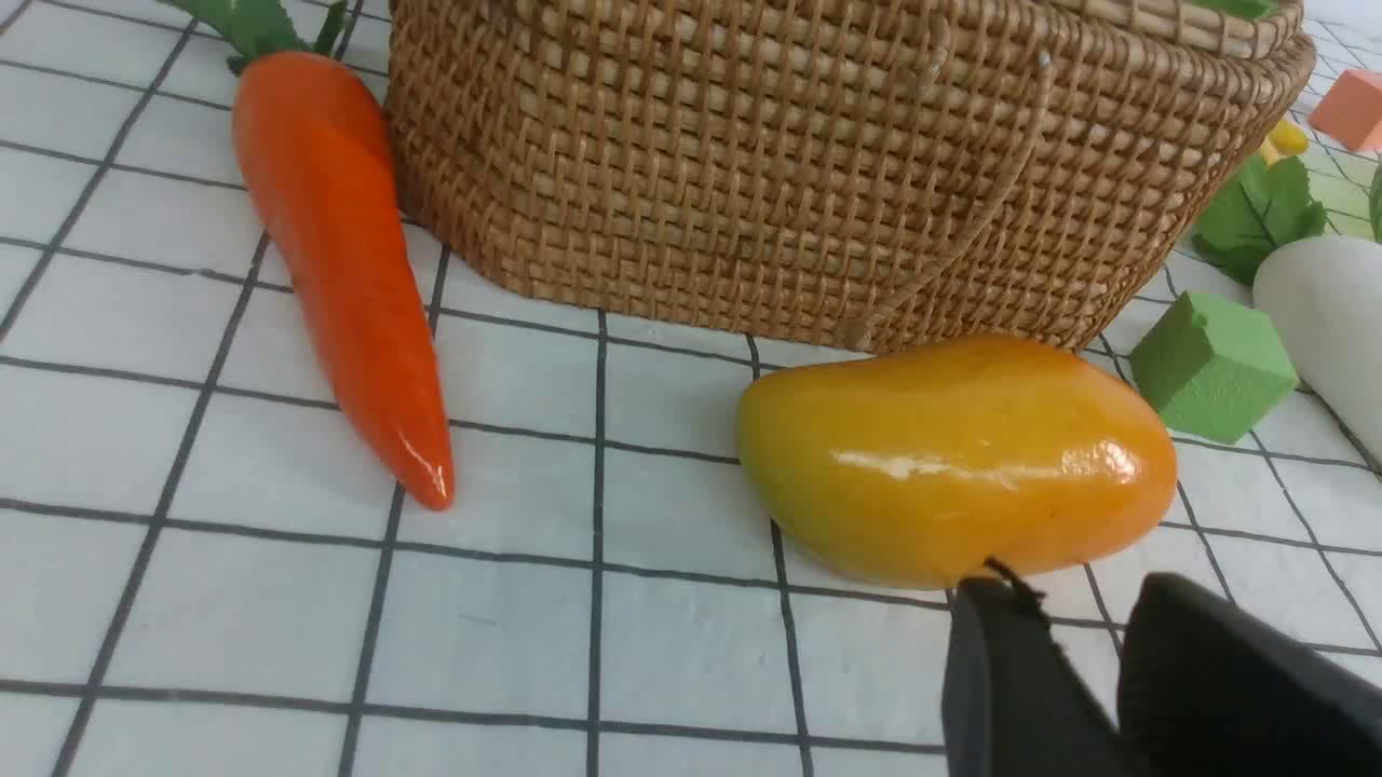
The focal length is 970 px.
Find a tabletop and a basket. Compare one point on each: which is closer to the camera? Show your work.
Tabletop: pixel (162, 432), depth ≈ 23.7 cm
Basket: pixel (821, 162), depth ≈ 26.5 cm
Compare the depths: 23.7 < 26.5
Closer: tabletop
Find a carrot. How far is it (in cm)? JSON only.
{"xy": [346, 280], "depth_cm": 26.1}
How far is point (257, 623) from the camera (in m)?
0.210
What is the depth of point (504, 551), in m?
0.241
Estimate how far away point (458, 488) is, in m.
0.250
